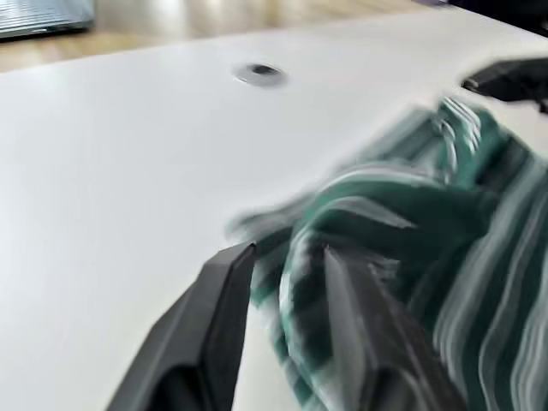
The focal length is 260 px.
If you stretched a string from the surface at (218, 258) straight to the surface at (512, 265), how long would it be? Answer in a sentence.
Measured in 3D, the distance from the surface at (218, 258) to the surface at (512, 265) is 193 mm.
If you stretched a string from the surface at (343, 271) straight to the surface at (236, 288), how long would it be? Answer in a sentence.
Measured in 3D, the distance from the surface at (343, 271) to the surface at (236, 288) is 32 mm.
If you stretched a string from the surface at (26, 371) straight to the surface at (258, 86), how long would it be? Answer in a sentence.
Measured in 3D, the distance from the surface at (26, 371) to the surface at (258, 86) is 301 mm.
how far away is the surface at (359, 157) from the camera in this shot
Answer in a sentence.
From where the picture was taken, the surface at (359, 157) is about 229 mm away.
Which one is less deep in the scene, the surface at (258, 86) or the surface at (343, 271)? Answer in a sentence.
Of the surface at (258, 86) and the surface at (343, 271), the lower depth value goes to the surface at (343, 271).
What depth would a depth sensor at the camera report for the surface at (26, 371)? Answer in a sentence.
From the lens, the surface at (26, 371) is about 112 mm away.
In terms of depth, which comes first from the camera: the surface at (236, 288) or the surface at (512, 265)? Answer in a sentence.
Of the two, the surface at (236, 288) and the surface at (512, 265), the one nearest the camera is the surface at (236, 288).
